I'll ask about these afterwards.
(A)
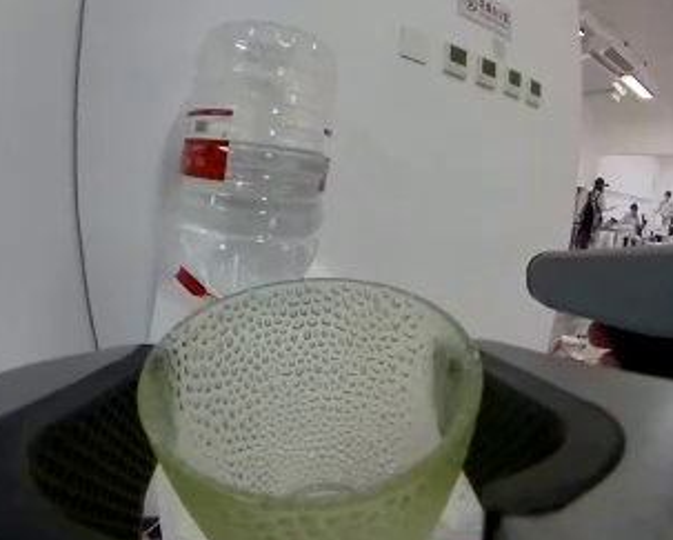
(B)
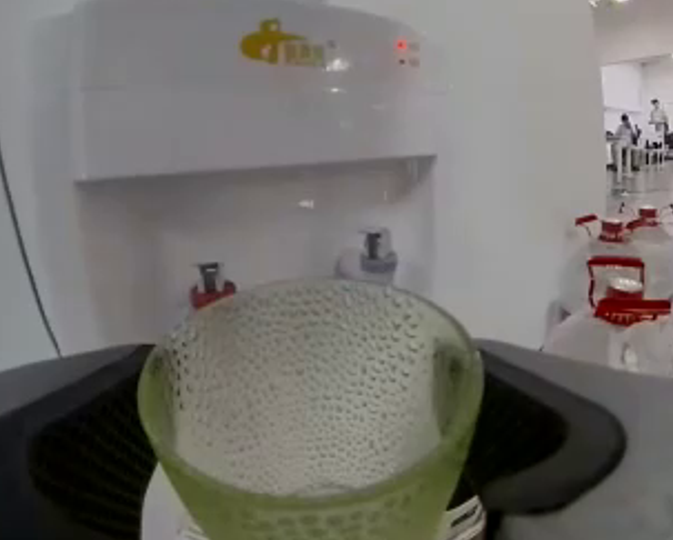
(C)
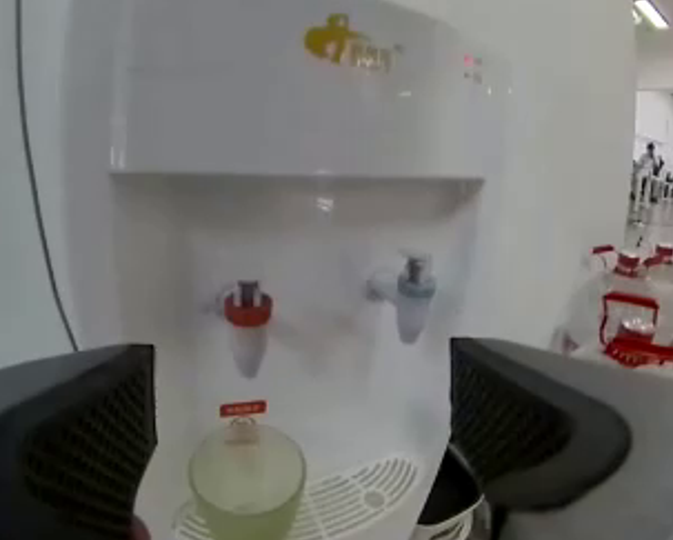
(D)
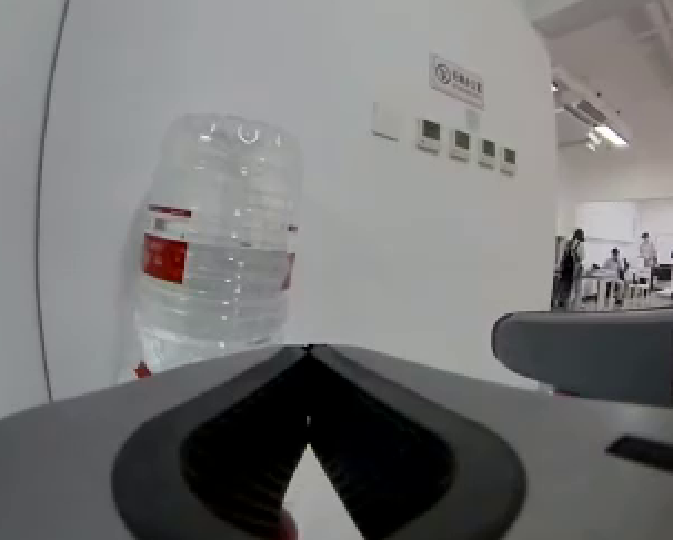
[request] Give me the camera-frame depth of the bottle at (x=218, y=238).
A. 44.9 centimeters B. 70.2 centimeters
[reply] A.
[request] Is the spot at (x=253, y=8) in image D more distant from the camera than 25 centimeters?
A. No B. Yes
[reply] B.
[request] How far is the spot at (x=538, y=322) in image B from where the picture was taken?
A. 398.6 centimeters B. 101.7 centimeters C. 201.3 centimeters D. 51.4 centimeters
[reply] B.
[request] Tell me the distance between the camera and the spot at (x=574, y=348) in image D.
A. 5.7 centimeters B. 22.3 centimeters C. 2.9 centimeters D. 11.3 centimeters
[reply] D.
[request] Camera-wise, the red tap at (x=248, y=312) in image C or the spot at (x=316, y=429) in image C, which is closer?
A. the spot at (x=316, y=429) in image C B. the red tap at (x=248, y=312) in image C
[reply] B.
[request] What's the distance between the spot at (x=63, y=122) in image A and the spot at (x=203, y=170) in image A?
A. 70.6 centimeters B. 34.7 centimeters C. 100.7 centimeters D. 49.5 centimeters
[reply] B.
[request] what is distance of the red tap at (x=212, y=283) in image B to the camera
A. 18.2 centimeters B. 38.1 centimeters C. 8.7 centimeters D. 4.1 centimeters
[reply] A.
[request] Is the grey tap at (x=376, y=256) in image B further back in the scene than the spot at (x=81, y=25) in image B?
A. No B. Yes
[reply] B.
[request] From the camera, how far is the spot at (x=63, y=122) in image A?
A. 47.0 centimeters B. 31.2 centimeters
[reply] A.
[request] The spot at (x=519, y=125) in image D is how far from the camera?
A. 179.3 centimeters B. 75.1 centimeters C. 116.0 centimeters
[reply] C.
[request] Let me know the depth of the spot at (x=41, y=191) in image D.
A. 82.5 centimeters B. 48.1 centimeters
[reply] B.
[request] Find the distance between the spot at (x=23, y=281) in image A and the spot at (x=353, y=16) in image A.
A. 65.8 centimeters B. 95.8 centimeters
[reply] B.
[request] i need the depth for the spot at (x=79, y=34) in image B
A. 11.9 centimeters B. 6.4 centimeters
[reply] A.
